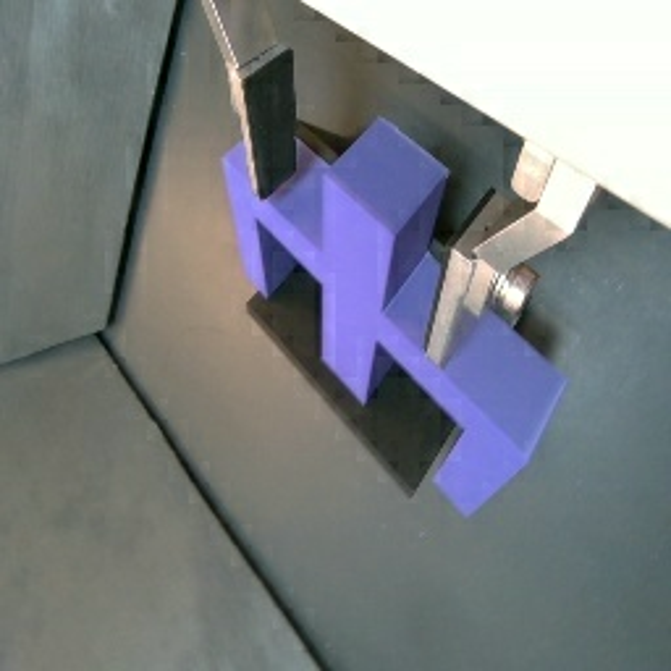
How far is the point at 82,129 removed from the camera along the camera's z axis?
0.967 ft

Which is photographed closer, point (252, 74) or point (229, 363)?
point (252, 74)

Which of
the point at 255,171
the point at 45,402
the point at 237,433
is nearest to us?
the point at 255,171

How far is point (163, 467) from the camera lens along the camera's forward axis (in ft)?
1.106

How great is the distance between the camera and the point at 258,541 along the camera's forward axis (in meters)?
0.313

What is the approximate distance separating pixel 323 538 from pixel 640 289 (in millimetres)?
210

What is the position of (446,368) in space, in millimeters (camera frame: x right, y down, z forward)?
(43, 9, 147)

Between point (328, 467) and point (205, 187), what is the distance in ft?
0.560

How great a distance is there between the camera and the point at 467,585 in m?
0.229

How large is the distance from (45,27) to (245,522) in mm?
293

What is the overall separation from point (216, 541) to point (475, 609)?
7.54 inches

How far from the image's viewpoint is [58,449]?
1.128ft

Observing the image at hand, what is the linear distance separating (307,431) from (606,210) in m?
0.188

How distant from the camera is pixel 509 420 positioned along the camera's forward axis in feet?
0.457

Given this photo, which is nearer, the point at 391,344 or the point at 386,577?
the point at 391,344

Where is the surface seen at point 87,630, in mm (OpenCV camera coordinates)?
(-176, 163, 297)

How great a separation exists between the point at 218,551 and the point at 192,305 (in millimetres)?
144

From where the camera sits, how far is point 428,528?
9.34 inches

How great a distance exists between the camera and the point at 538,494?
0.668 ft

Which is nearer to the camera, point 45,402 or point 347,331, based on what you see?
point 347,331

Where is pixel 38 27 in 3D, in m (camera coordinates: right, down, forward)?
(-0.191, -0.152, 0.267)

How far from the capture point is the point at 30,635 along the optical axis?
297 mm

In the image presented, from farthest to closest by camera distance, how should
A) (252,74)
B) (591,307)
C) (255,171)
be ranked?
1. (591,307)
2. (255,171)
3. (252,74)
